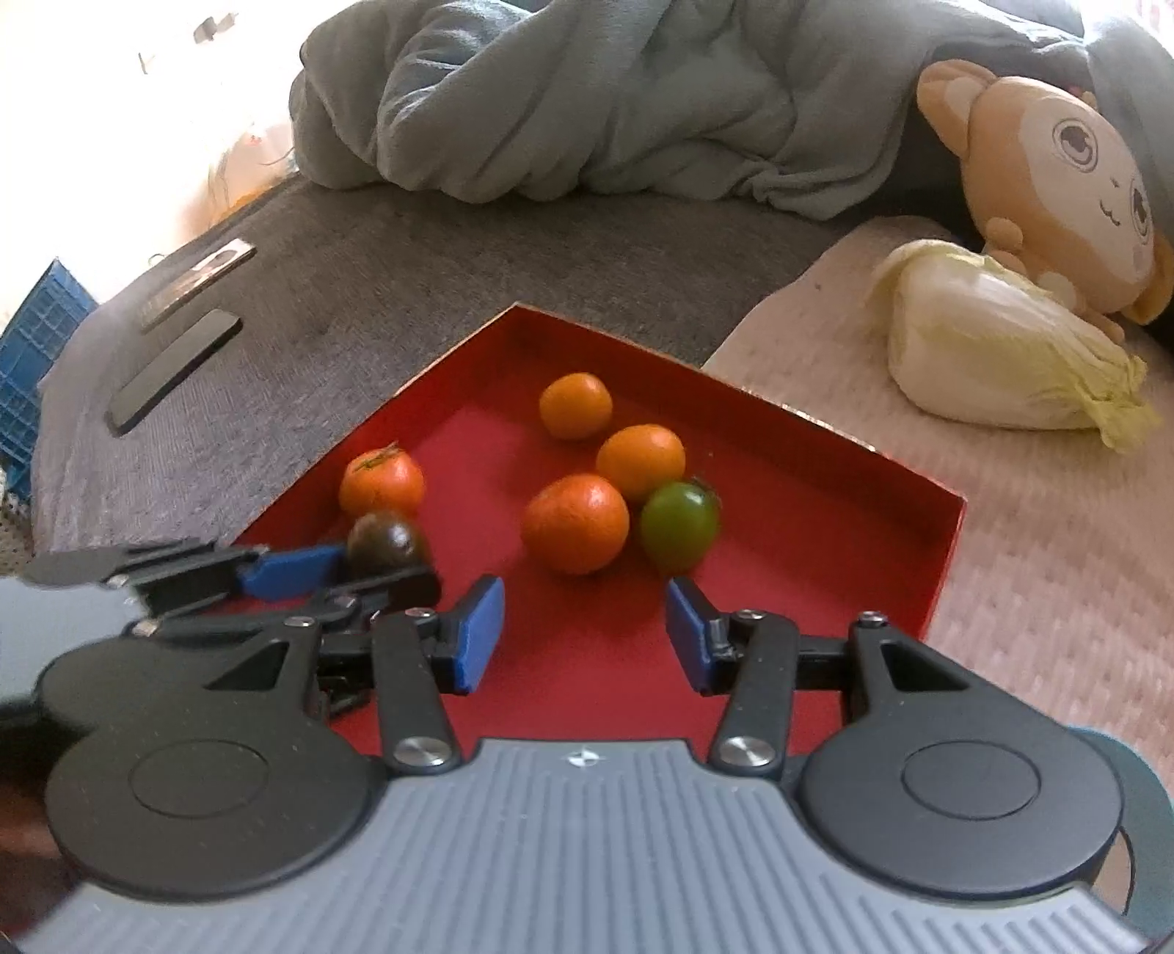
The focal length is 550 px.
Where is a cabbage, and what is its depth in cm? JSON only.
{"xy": [980, 346], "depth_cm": 20.1}
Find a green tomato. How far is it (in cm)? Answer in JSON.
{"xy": [682, 514], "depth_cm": 19.5}
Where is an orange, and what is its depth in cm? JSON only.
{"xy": [577, 521], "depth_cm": 19.3}
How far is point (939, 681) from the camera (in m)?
0.066
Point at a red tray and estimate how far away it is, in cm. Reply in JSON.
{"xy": [829, 531], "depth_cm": 20.9}
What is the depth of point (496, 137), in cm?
34.5
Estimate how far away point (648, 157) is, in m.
0.389
